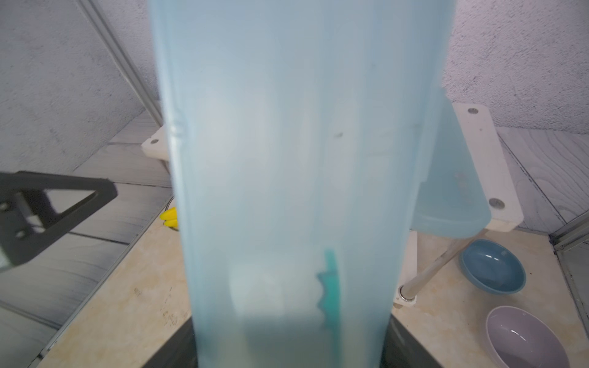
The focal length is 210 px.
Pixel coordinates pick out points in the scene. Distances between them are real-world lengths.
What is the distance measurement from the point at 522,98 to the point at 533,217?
319 millimetres

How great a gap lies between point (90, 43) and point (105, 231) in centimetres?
48.2

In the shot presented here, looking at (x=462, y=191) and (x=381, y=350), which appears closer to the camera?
(x=381, y=350)

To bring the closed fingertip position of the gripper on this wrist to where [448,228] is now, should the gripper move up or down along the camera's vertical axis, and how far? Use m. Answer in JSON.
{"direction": "up", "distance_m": 0.023}

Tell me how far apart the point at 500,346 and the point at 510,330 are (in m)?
0.03

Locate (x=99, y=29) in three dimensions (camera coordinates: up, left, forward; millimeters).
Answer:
(397, 491, 530)

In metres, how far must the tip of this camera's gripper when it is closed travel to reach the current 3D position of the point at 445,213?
0.17

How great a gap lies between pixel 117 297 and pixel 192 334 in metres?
0.67

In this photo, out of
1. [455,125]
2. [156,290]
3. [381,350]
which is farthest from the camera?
[156,290]

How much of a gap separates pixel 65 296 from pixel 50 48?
570 millimetres

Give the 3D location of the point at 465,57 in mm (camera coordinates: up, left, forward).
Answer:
(224, -305, 361)

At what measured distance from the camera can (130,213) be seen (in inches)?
26.69

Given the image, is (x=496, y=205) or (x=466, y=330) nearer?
(x=496, y=205)

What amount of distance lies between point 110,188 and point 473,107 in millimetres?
457

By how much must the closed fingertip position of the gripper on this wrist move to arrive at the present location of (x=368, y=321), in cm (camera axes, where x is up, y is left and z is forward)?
(0.6, -2.9, -1.7)

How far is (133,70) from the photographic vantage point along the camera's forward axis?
609mm

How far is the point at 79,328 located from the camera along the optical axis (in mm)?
514

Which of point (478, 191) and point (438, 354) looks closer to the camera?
point (478, 191)

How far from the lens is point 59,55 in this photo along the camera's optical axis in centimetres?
48.5

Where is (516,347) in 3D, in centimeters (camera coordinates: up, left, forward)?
(-26.7, -42.3, 38.6)

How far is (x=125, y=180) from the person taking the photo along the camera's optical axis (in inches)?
26.24

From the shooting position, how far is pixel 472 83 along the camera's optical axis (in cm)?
38.5

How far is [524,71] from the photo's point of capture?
0.35m

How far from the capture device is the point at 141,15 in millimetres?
501

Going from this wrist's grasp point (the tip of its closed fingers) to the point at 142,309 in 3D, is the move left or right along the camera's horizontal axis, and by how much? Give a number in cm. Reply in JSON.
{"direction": "left", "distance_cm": 37.7}

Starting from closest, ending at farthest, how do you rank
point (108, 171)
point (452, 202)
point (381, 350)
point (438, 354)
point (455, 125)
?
point (381, 350)
point (452, 202)
point (455, 125)
point (438, 354)
point (108, 171)

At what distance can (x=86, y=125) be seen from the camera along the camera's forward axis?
1.832ft
